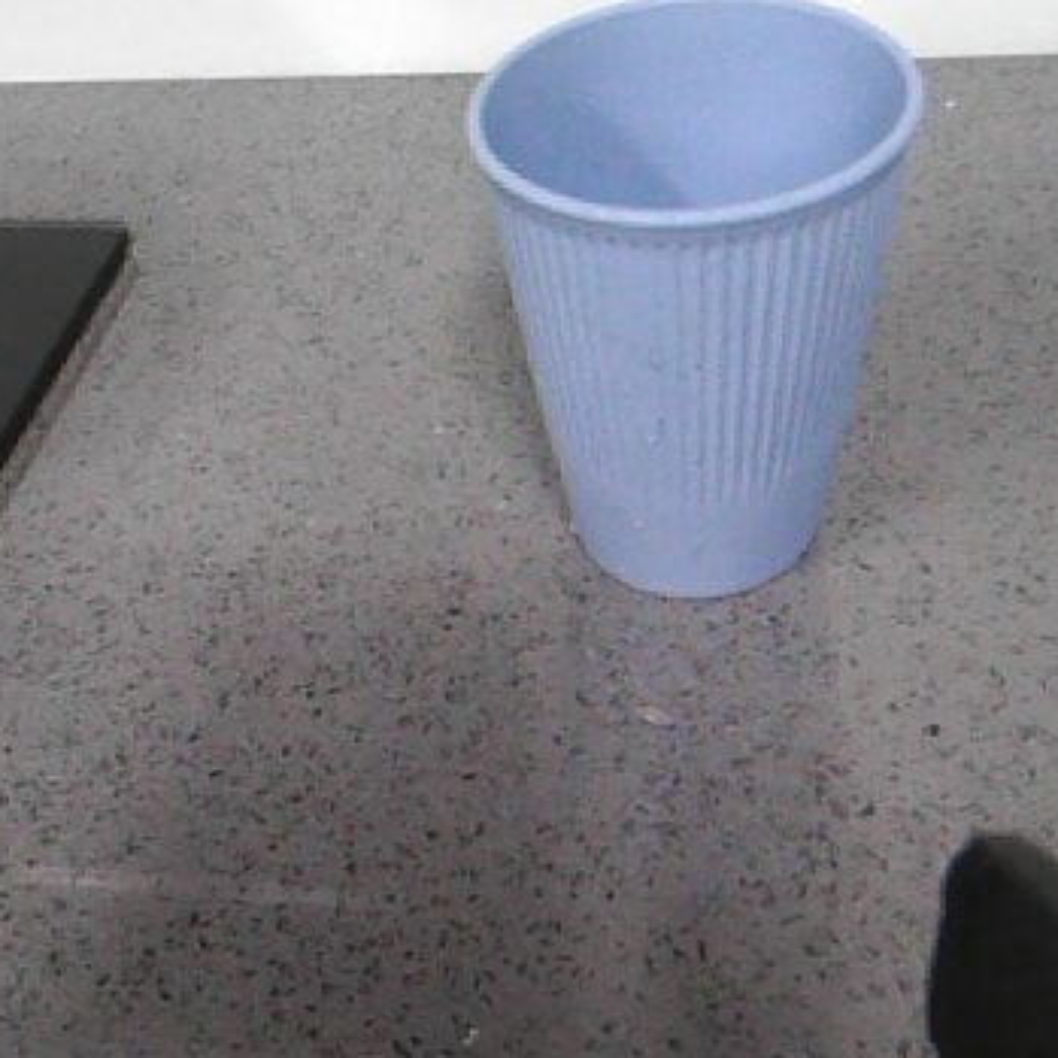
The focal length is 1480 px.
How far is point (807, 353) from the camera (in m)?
0.27
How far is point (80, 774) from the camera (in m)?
0.32
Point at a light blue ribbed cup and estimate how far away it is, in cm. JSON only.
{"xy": [692, 153], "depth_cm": 31.5}
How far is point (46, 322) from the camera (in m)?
0.43
